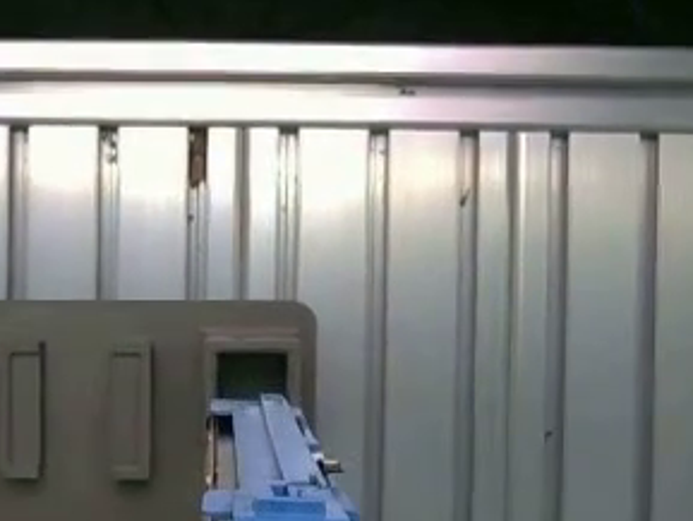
**I need to know: is pixel <684, 15> nearer the camera than pixel <154, 157> is? (yes/no)**
no

**Which is nearest the camera out of pixel <413, 447> and pixel <293, 25>?**
pixel <413, 447>

**Work out how far pixel <154, 157> is from pixel <684, 15>.**
41.8 in

**what is distance between pixel <240, 310> and pixel <149, 22>**
35.4 in

